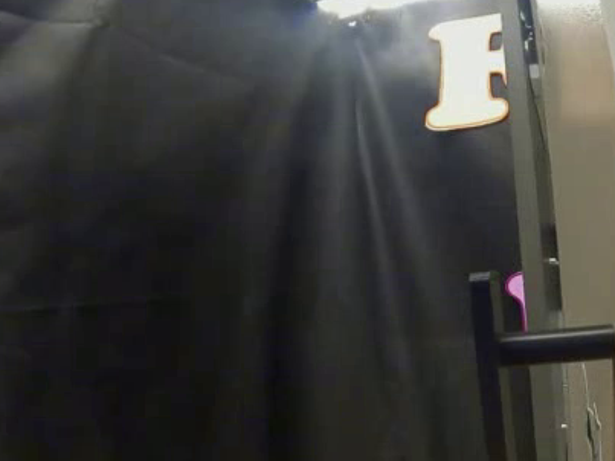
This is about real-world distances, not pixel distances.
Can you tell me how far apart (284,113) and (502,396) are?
88.9 cm

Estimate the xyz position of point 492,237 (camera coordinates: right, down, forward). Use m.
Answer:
(0.380, 0.013, 0.958)

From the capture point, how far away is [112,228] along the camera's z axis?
0.575 m

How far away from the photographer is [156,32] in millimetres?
653

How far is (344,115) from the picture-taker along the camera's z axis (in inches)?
43.85

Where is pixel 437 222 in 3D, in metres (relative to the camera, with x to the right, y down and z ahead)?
(0.276, -0.021, 1.018)

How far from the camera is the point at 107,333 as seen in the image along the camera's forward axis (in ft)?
1.773

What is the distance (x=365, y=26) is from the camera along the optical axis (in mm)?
1177

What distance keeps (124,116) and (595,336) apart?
63.2 centimetres

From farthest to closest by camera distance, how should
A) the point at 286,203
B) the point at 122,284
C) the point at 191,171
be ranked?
the point at 286,203 → the point at 191,171 → the point at 122,284

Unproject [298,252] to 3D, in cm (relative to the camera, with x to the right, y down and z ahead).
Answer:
(-1.8, 4.6, 92.2)

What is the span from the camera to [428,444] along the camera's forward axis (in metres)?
0.958

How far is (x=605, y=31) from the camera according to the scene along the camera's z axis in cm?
9.0

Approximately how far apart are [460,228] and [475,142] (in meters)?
0.217

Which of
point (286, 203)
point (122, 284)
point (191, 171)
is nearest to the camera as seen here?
point (122, 284)

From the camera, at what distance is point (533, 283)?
11.38 inches

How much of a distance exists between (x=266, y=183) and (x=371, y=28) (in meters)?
0.615

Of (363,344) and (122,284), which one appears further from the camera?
(363,344)

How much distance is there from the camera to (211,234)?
724mm

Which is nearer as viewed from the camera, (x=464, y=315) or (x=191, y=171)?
(x=191, y=171)

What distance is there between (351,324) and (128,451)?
58.2cm

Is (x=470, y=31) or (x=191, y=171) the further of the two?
(x=470, y=31)

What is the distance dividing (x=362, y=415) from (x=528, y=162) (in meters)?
0.799
